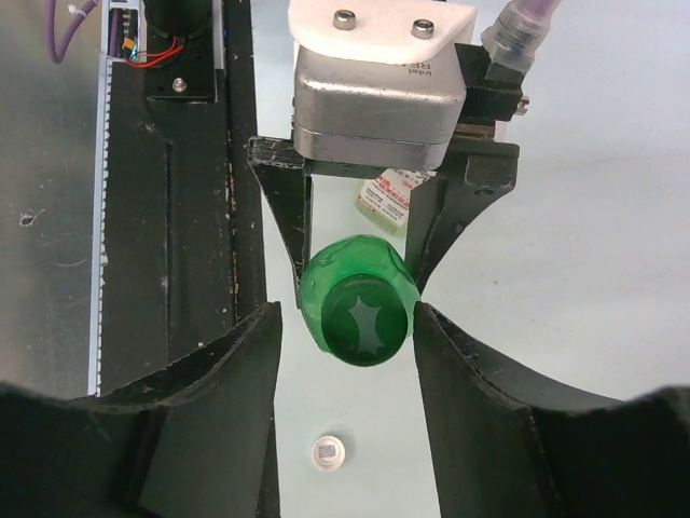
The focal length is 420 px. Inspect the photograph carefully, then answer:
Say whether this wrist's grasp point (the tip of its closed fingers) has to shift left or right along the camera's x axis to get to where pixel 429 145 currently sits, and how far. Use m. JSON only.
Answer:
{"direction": "right", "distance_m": 0.022}

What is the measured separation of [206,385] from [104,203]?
40.7 centimetres

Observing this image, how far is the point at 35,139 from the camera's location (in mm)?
417

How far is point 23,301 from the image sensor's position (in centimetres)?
38.0

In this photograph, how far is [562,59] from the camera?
22.12 inches

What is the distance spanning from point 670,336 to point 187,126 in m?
0.593

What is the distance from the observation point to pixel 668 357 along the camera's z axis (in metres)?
0.477

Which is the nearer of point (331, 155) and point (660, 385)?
point (331, 155)

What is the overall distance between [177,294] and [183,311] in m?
0.018

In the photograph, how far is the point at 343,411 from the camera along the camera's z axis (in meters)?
0.406

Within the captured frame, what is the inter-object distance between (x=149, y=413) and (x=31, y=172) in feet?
1.544

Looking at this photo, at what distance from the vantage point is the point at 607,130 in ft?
1.789

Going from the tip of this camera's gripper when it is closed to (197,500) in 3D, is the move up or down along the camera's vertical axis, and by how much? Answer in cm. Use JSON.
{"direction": "down", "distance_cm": 2.5}

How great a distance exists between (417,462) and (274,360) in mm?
331

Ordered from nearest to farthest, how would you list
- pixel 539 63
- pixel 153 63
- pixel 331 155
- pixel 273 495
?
pixel 331 155 < pixel 273 495 < pixel 153 63 < pixel 539 63

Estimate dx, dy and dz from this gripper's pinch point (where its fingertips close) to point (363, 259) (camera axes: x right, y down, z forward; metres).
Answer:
(0.007, -0.018, 0.035)

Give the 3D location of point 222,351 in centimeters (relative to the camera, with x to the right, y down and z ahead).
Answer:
(-2.9, 2.1, 9.7)

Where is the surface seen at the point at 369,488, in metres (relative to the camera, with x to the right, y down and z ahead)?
(0.018, 0.212, 0.392)

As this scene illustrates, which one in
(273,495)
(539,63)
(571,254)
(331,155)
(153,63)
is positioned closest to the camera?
(331,155)

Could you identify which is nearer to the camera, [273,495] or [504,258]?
[273,495]

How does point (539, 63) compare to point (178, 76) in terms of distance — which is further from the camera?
point (539, 63)

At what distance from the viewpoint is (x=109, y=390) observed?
37.3 centimetres

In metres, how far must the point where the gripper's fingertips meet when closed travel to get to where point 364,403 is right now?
0.288

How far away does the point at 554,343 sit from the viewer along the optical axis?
45.8 centimetres

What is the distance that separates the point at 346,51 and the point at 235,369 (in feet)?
0.252

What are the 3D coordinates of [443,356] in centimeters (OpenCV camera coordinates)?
(2.1, 2.2, 9.6)

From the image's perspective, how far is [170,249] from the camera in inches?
16.23
